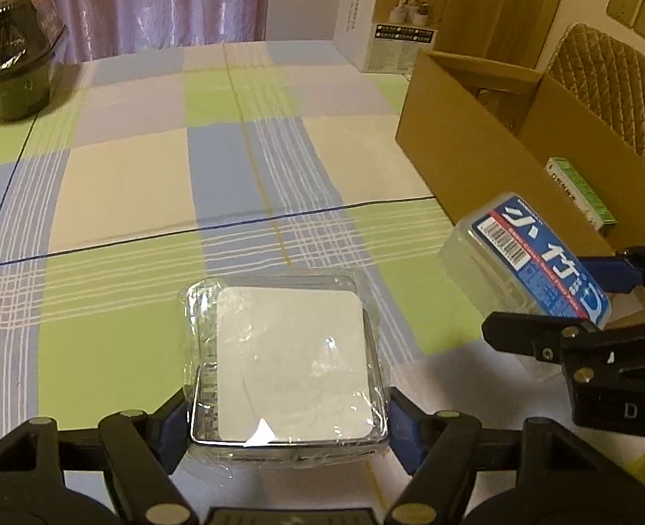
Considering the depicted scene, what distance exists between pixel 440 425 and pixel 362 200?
13.59 inches

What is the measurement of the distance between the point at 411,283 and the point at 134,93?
1.488 feet

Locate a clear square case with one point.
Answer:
(288,362)

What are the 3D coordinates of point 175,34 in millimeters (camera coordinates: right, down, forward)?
(-526, -857, 1328)

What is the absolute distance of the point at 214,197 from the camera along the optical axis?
0.40 metres

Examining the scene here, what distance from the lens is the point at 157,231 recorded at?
1.183 ft

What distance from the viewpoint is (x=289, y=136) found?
1.598ft

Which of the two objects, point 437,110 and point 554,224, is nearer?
point 554,224

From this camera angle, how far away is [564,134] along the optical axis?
476mm

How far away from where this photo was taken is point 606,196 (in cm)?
42.7

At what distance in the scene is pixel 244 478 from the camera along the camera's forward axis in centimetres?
23.5

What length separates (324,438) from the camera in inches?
4.88

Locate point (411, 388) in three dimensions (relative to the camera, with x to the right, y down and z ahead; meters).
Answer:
(0.066, 0.091, 0.296)

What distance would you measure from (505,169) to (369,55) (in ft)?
1.30

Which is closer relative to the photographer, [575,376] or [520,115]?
[575,376]

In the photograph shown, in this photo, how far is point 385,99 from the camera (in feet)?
1.94

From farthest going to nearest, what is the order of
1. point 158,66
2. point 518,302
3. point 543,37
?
point 543,37
point 158,66
point 518,302

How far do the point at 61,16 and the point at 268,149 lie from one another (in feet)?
4.09
